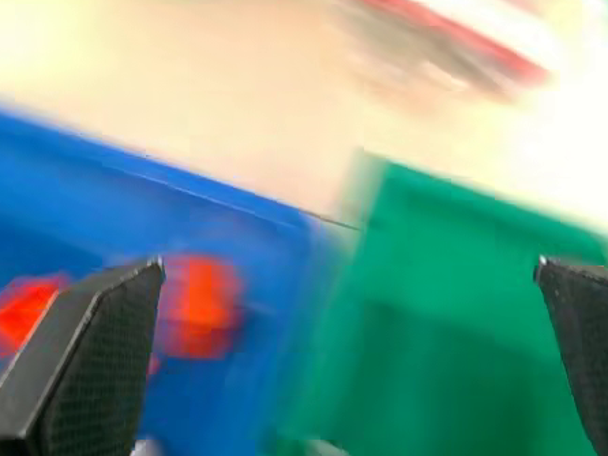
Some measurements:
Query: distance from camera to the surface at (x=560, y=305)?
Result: Approx. 97 mm
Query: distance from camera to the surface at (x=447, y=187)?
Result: Approx. 279 mm
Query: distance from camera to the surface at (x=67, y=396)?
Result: Approx. 59 mm
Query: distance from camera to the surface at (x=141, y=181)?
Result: Approx. 251 mm
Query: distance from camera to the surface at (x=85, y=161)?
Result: Approx. 248 mm
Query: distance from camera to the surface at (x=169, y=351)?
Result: Approx. 203 mm
